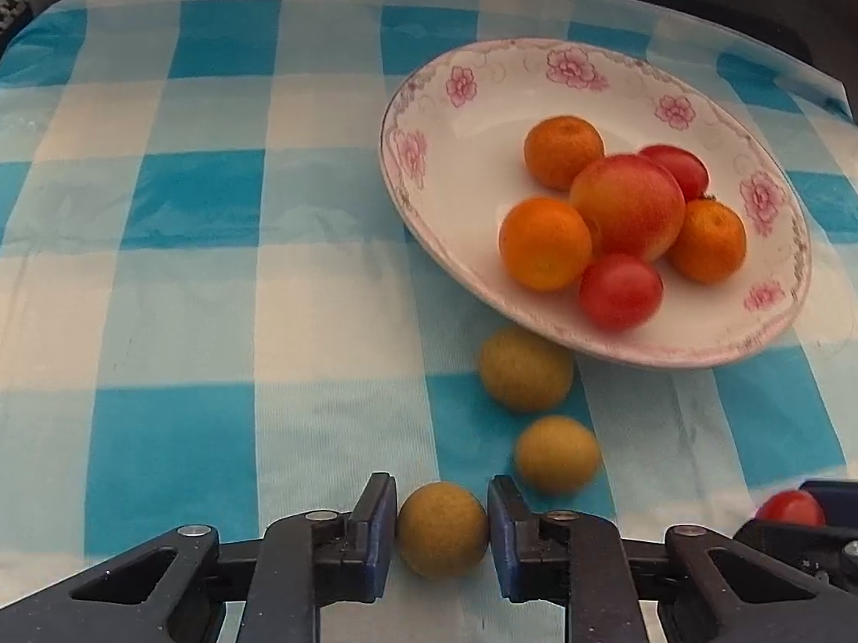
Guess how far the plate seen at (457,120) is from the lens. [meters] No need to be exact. About 0.24m
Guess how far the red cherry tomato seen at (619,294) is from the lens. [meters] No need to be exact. About 0.19m
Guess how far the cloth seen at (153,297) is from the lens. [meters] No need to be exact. About 0.19m
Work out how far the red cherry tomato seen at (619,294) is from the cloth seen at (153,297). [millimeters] About 163mm
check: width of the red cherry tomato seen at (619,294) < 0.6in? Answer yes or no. No
